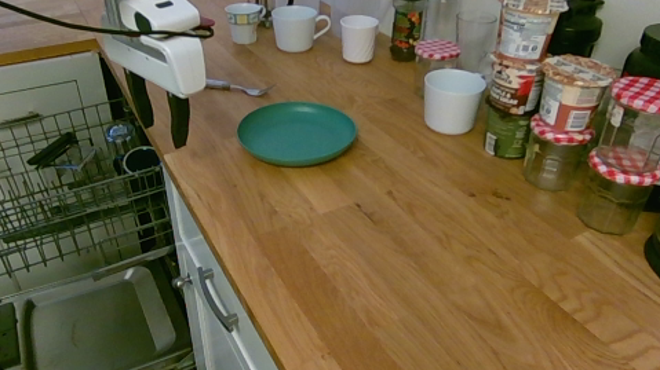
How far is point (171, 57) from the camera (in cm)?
63.4
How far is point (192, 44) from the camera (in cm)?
64.9
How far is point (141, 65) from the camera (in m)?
0.710
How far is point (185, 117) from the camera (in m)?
0.730
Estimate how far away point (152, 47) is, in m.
0.674
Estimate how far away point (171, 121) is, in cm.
72.8
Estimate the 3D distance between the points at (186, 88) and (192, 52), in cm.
4.4
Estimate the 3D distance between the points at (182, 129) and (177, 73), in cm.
11.5
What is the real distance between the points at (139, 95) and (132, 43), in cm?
9.2
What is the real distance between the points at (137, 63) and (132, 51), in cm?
1.7
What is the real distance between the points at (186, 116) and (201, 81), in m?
0.078
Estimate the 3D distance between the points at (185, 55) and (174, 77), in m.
0.033
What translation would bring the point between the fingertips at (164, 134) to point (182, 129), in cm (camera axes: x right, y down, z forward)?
3.7, -0.3, -4.5
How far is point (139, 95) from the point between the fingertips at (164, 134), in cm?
6.6
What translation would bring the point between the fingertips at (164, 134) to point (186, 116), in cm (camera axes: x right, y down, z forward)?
4.5, -2.2, -5.4
